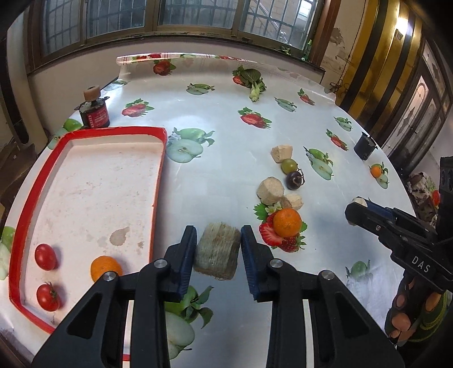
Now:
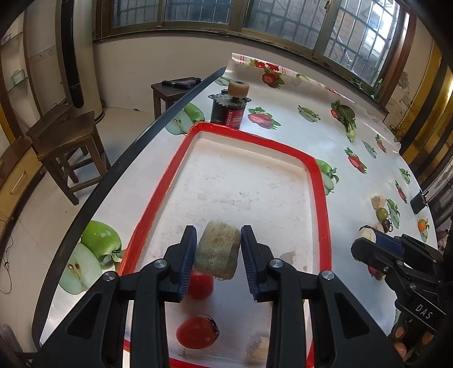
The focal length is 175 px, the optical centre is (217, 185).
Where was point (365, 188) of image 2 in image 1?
[261, 142]
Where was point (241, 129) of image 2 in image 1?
[108, 126]
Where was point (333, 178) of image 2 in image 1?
[205, 142]
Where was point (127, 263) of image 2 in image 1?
[16, 248]
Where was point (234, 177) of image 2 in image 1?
[86, 170]
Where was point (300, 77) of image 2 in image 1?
[186, 56]
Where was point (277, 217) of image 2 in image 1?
[115, 196]
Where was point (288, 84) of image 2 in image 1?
[180, 66]
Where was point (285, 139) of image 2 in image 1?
[153, 120]
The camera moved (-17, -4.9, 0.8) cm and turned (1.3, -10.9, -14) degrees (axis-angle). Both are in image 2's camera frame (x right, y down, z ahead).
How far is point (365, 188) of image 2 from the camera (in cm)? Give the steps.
Match in image 1: (261, 142)
Lens distortion: too large to triangulate
Depth: about 28.6 cm
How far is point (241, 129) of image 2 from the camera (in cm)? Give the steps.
Match in image 1: (108, 126)
Lens distortion: too large to triangulate
Depth: about 31.9 cm
